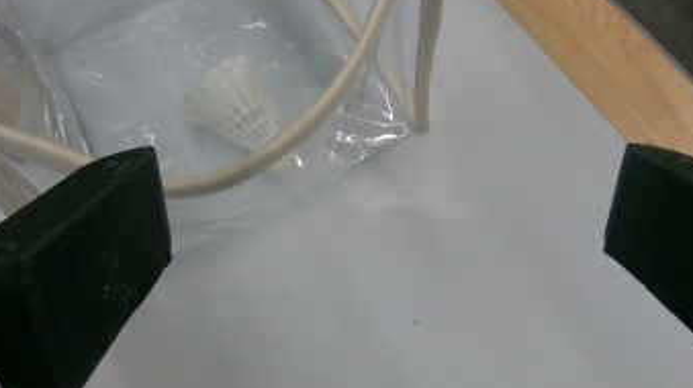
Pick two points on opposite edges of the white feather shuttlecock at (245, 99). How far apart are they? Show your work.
Real size ≈ 5.3 cm
Edge pixels: (215, 130), (264, 81)
Size in the image = sqrt((264 - 215)^2 + (130 - 81)^2) = 69 px
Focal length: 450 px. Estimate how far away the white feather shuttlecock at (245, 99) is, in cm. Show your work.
Depth = focal length * real size / size in the image = 450 * 5.3 / 69 = 34.6 cm
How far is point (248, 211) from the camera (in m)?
0.311
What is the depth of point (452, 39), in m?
0.358
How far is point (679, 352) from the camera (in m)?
0.279
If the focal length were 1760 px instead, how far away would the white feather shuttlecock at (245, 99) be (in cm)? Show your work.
Depth = focal length * real size / size in the image = 1760 * 5.3 / 69 = 135.2 cm
